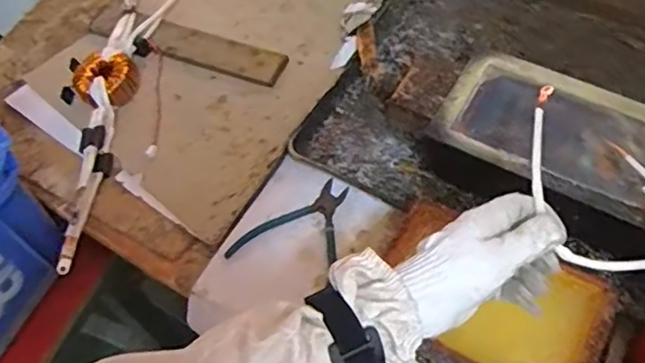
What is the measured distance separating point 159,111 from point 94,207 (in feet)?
0.51

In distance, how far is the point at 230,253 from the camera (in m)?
0.68

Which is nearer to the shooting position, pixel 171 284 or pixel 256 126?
pixel 171 284

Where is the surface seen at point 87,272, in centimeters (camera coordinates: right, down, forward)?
(-29.1, 11.2, 77.2)

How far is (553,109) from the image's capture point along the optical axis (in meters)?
0.63

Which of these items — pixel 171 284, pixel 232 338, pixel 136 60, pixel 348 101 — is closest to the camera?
pixel 232 338

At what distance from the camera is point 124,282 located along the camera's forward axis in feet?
2.73

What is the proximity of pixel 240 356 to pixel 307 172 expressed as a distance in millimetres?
366

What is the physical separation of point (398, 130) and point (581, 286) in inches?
10.98

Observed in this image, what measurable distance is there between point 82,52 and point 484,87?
590 mm

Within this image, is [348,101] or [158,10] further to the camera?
[158,10]

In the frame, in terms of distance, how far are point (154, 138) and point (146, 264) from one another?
0.17 metres

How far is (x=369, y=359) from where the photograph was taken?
0.40 metres

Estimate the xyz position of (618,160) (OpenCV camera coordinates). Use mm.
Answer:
(289, -21, 594)

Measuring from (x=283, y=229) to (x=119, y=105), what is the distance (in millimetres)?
304

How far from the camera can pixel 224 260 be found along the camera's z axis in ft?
2.22

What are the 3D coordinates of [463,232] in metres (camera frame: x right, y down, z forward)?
(0.100, 0.036, 0.432)

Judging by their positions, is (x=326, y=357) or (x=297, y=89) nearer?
(x=326, y=357)

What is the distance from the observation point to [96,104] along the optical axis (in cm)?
80.9

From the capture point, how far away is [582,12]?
0.81m

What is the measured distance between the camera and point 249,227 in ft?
2.27

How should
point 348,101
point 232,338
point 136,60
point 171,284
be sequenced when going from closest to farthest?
point 232,338 → point 171,284 → point 348,101 → point 136,60

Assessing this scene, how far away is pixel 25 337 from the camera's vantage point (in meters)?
0.74
